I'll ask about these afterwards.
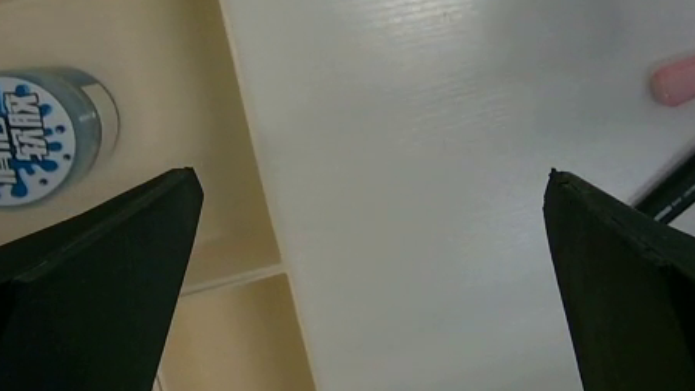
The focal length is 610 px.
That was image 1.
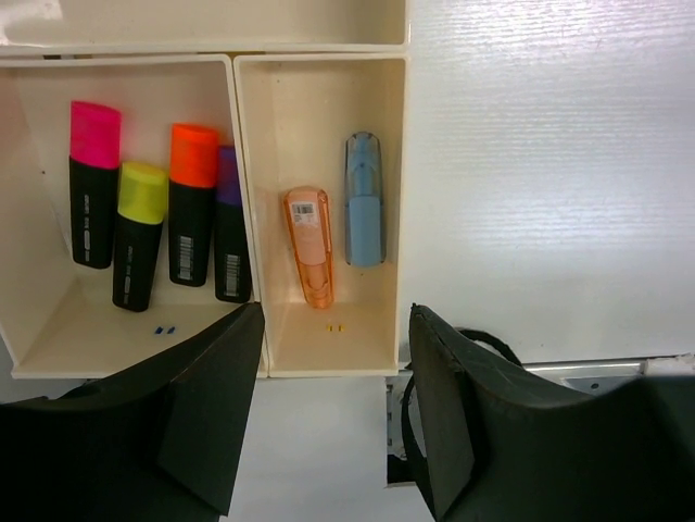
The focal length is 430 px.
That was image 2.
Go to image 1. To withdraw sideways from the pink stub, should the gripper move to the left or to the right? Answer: Left
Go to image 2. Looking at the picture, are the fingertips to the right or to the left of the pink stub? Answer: Right
